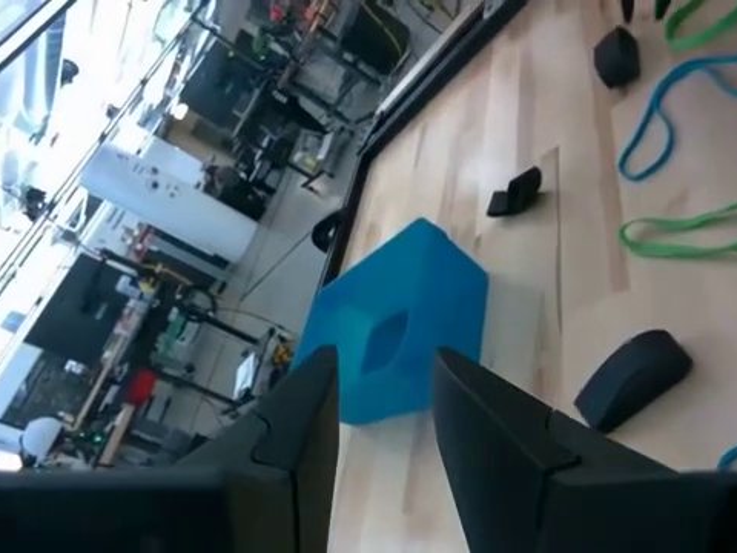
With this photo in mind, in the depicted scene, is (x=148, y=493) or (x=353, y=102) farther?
(x=353, y=102)

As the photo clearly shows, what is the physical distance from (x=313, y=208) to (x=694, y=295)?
13.766 feet

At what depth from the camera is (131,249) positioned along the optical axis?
3977 mm

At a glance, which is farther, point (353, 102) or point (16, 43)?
point (353, 102)

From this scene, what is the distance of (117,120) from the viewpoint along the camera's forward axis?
377.9cm

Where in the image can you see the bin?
(399,320)

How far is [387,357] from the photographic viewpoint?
46.1cm

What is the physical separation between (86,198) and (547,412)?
4.409 m

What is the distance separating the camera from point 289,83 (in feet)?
13.070

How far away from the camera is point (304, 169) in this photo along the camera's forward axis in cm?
428.1

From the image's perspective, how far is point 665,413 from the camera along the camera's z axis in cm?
22.4

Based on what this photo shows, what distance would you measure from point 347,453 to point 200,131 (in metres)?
4.092

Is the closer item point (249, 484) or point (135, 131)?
point (249, 484)

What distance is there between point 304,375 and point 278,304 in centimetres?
402.7

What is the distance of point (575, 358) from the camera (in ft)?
0.920

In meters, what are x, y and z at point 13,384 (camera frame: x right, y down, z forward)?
(-2.298, 0.700, 3.057)

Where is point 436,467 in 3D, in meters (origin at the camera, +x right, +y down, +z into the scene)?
(0.045, 0.127, 0.332)

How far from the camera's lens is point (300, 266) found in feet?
13.337
